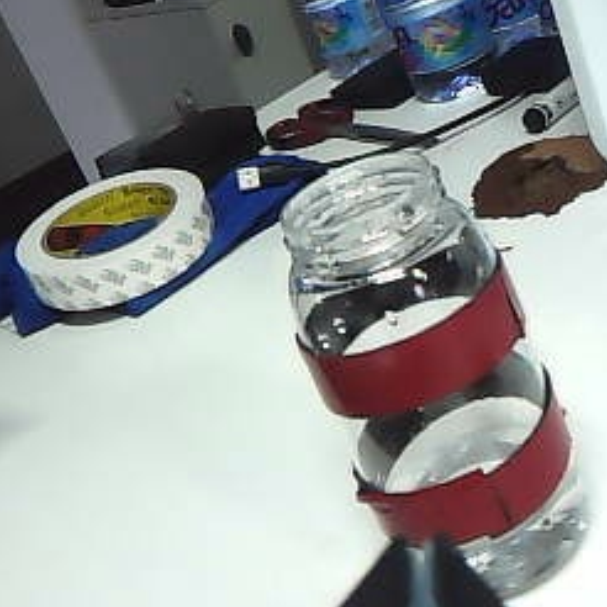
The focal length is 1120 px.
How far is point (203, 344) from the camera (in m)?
0.569
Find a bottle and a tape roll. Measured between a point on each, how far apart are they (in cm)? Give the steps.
Bottle: pixel (430, 8), depth ≈ 73.8 cm
Tape roll: pixel (70, 280), depth ≈ 63.2 cm
Difference in the image plane ≈ 27.2 cm
Depth difference = 73.8 - 63.2 = 10.6 cm
Distance = √(difference in the image plane² + depth difference²) = √(27.2² + 10.6²) = 29.2 cm
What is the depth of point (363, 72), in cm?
84.9
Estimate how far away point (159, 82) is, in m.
2.528
